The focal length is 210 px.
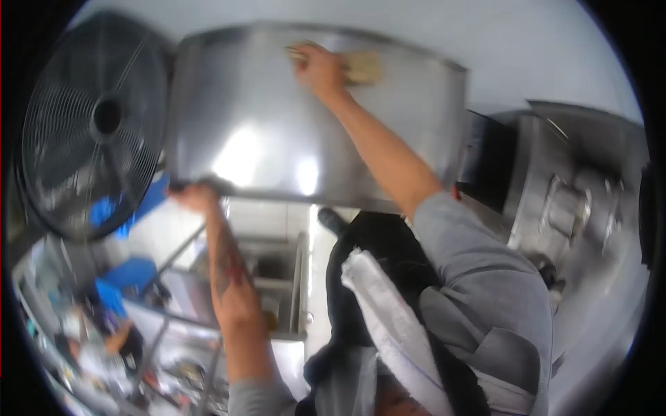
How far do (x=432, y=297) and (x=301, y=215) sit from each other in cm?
119.4

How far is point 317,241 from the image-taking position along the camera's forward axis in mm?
3553

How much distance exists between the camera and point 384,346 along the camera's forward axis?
0.570 feet

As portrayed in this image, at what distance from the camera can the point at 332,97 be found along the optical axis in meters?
0.358

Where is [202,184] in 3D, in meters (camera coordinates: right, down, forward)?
(-0.273, -0.066, 0.387)

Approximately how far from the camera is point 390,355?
0.532 feet

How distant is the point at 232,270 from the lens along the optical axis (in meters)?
0.345

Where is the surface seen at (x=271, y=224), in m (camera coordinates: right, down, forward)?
(-0.373, 0.054, 1.269)

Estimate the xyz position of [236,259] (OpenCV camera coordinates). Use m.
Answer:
(-0.180, 0.083, 0.369)

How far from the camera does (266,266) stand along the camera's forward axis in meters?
1.244

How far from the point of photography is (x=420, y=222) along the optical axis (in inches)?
11.47

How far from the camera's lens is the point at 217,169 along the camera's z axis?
0.473 m

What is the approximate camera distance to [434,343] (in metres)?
0.152
